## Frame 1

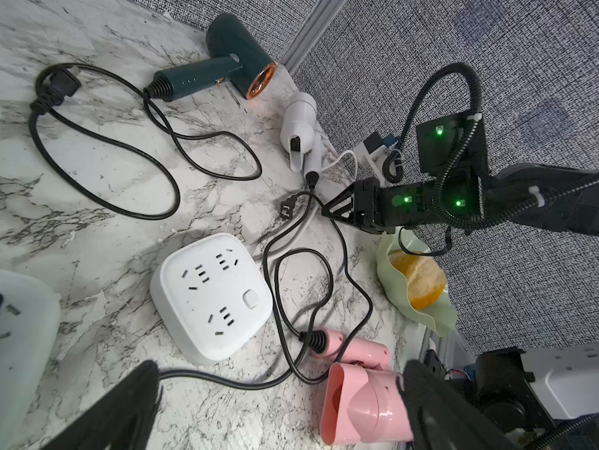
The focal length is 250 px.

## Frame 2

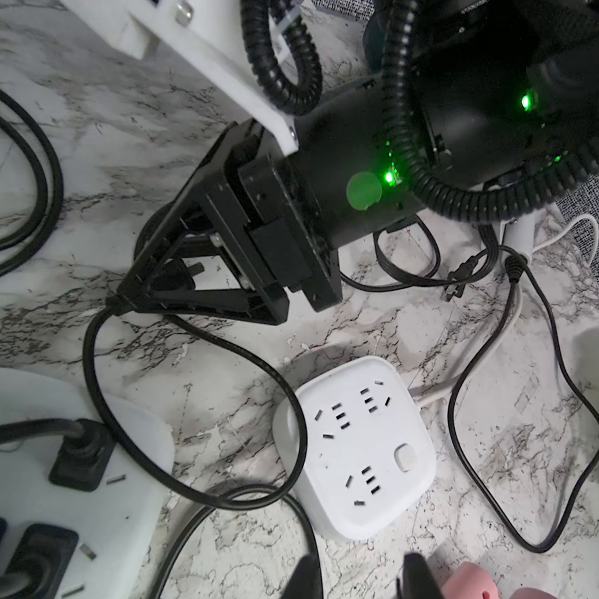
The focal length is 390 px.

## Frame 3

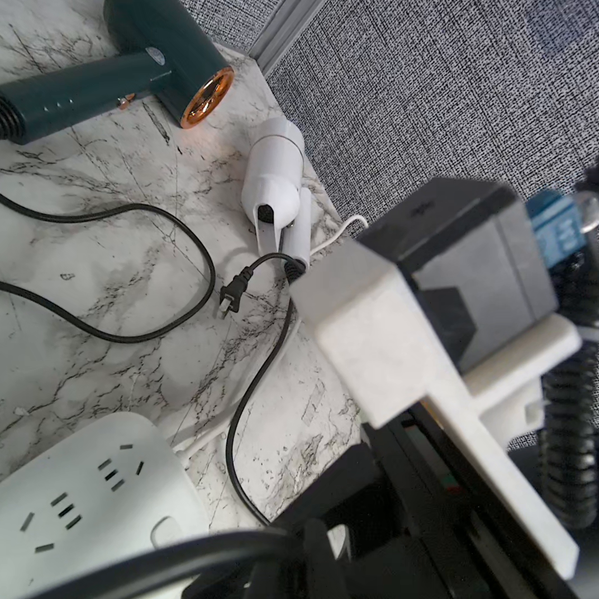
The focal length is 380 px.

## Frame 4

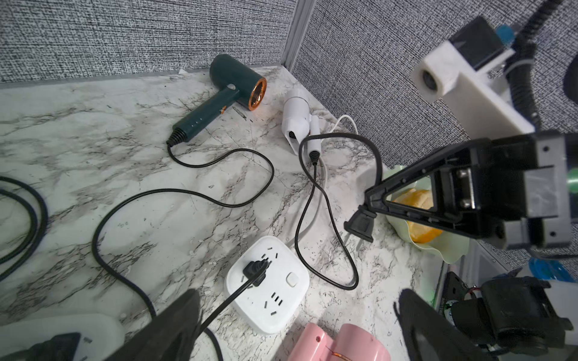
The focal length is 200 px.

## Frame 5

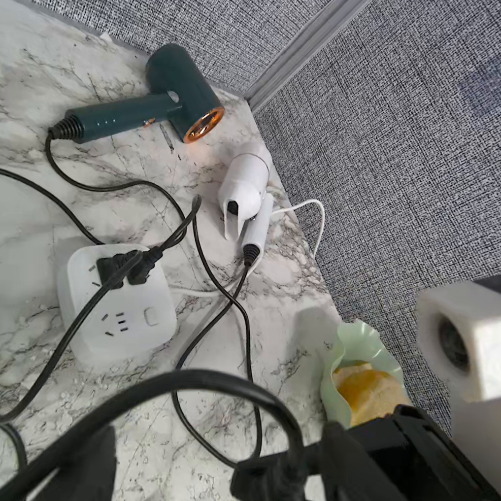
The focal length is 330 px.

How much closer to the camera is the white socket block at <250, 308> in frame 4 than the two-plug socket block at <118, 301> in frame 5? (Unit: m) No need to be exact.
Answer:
0.05 m
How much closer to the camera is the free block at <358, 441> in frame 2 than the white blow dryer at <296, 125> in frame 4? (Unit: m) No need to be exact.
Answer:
0.18 m
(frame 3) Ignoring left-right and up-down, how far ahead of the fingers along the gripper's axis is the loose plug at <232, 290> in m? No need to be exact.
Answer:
about 0.24 m
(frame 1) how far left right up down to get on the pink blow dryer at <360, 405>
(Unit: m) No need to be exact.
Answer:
0.08 m right, then 0.17 m down
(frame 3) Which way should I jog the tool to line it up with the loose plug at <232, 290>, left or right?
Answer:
left
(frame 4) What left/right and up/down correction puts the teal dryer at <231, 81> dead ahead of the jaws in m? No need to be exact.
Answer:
0.13 m left, then 0.08 m up
